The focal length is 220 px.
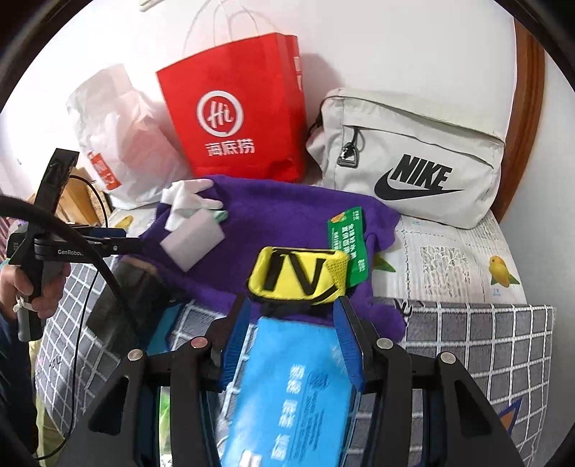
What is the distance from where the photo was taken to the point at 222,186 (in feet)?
1.256

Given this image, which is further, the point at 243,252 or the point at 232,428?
the point at 243,252

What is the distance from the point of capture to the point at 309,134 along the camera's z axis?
1.234 ft

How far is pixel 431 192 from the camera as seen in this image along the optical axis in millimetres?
274

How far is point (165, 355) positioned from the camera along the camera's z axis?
71mm

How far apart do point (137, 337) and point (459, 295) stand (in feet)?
1.343

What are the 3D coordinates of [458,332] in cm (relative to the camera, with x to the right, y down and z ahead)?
(19.0, 10.0, 18.4)

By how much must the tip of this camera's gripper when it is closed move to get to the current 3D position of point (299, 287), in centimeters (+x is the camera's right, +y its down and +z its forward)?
(0.7, 0.9, 10.0)

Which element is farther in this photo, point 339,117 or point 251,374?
point 339,117

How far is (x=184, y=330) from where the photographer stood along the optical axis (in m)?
0.233

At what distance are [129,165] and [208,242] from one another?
0.245 meters

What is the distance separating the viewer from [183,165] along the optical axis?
0.415 metres

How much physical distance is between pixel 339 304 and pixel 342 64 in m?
0.417

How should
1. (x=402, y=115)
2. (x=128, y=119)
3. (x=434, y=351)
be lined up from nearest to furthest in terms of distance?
1. (x=434, y=351)
2. (x=402, y=115)
3. (x=128, y=119)

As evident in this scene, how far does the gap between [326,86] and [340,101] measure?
109mm

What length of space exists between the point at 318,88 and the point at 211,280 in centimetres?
39.1

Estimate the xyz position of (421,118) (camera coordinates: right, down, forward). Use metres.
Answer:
(0.190, -0.184, 0.244)

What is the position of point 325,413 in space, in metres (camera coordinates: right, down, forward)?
(0.024, 0.121, 0.123)

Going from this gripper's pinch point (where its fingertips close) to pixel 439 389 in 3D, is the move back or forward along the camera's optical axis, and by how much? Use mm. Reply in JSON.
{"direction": "back", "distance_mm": 78}

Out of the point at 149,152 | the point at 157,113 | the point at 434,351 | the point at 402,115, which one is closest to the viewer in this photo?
the point at 434,351

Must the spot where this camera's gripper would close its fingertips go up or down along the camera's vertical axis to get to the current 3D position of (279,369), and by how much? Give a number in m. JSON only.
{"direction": "down", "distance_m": 0.060}

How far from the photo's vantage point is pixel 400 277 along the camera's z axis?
0.256 meters

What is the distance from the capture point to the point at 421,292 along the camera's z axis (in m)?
0.239

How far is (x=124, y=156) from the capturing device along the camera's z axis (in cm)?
29.9

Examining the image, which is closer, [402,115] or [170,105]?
[402,115]

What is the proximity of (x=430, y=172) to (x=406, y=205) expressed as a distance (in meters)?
0.064

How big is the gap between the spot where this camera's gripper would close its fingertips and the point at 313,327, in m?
0.057
